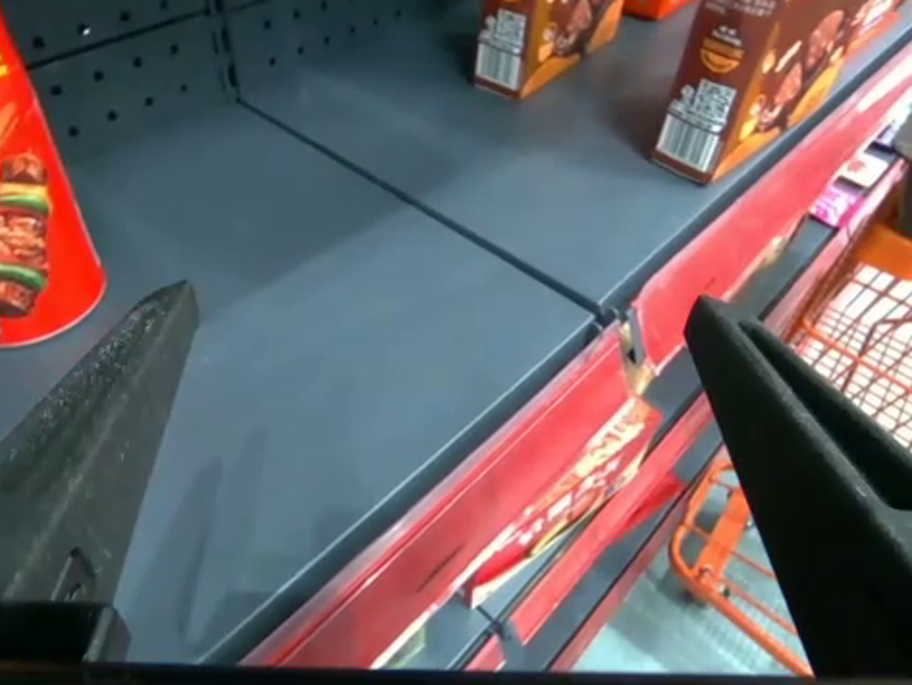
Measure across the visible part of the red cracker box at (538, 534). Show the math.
Actual size ~ 24.1 cm
Opposite edges: (473, 604), (655, 412)
Size in the image = sqrt((655 - 473)**2 + (604 - 412)**2) = 265 px
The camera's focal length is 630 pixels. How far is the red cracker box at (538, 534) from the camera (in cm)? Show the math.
Depth = focal length * actual size / size in the image = 630 * 24.1 / 265 = 57.3 cm
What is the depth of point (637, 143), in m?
0.38
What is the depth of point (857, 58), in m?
0.44
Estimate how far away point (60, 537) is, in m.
0.08
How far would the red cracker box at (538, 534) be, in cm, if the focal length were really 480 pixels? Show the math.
Depth = focal length * actual size / size in the image = 480 * 24.1 / 265 = 43.7 cm
